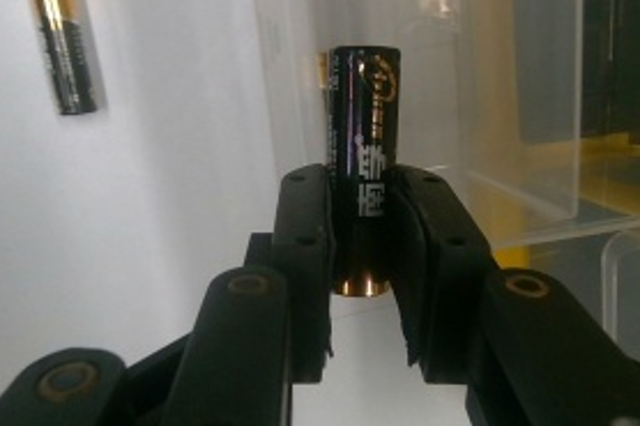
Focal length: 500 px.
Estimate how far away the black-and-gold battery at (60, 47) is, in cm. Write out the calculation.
Actual size ≈ 1.3 cm
Endpoints: (44, 51), (80, 43)
Size in the image = √((80 - 44)² + (51 - 43)²) = 37 px
Depth = focal length · actual size / size in the image = 500 · 1.3 / 37 = 17.6 cm
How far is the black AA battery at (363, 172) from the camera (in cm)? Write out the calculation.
Actual size ≈ 5.2 cm
Endpoints: (363, 47), (363, 295)
Size in the image = 295 - 47 = 248 px
Depth = focal length · actual size / size in the image = 500 · 5.2 / 248 = 10.5 cm
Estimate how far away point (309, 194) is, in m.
0.098
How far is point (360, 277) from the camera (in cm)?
10.5
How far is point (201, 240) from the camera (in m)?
0.226
